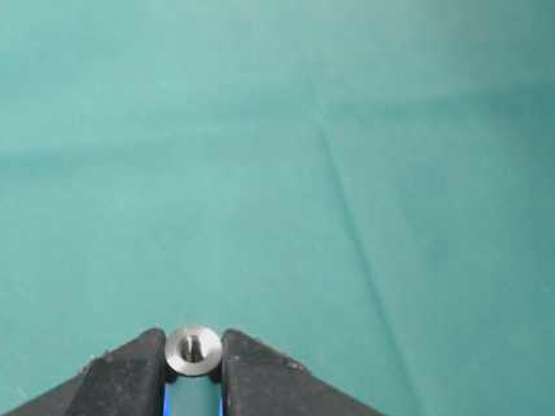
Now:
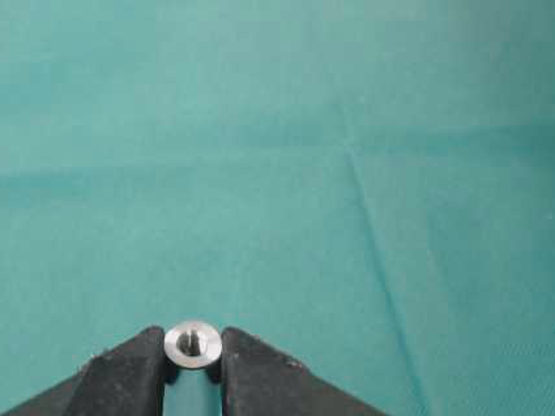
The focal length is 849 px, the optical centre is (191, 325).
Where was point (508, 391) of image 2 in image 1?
[476, 343]
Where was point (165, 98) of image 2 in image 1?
[144, 80]
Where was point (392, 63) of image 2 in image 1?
[362, 37]
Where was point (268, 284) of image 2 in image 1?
[247, 252]
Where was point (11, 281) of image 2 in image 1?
[3, 258]
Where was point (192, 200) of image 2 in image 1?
[173, 175]
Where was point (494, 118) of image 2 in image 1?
[460, 86]
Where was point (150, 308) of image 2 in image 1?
[136, 278]
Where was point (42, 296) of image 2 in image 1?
[33, 272]
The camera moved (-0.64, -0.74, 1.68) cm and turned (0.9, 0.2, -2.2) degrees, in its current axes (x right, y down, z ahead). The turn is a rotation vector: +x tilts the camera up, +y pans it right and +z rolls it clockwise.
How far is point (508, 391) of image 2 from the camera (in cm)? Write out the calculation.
In image 1: (476, 343)
Lens distortion: small
With the camera's turn undone = (476, 343) rotated by (-0.9, -0.2, 2.2) degrees = (472, 367)
Parallax in x = 472 - 508 = -36 px
Pixels from centre = 472 - 191 = 281 px
Depth = (focal length * move right - pixels from centre * move ahead) / parallax = (849 * (-0.64) - 281 * 1.68) / (-36) = (-543.36 - 472.08) / (-36) = -1015.44 / (-36) = 28.2 cm
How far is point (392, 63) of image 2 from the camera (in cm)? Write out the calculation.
In image 1: (362, 37)
Lens distortion: small
With the camera's turn undone = (362, 37) rotated by (-0.9, -0.2, 2.2) degrees = (369, 59)
Parallax in x = 369 - 392 = -23 px
Pixels from centre = 369 - 191 = 178 px
Depth = (focal length * move right - pixels from centre * move ahead) / parallax = (849 * (-0.64) - 178 * 1.68) / (-23) = (-543.36 - 299.04) / (-23) = -842.4 / (-23) = 36.6 cm
